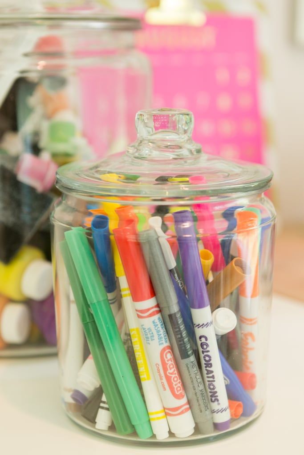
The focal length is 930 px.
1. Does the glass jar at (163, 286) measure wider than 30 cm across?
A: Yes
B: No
B
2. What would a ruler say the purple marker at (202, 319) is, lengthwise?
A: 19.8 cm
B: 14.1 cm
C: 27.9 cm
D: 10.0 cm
B
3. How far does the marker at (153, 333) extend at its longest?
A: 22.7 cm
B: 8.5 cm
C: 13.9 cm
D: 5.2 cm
C
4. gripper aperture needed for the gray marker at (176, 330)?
1.1 cm.
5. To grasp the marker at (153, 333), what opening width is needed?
1.4 cm.
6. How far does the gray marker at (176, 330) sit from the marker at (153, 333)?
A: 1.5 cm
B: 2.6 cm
A
